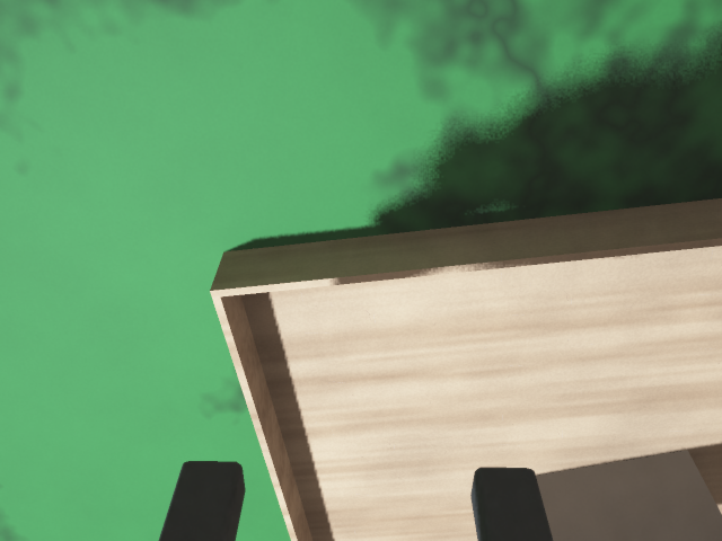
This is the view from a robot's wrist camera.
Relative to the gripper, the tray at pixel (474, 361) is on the right.
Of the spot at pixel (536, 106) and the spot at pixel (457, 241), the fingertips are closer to the spot at pixel (457, 241).
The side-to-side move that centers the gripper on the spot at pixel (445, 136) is 0.8 in to the right.
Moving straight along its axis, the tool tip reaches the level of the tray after 2.7 in.
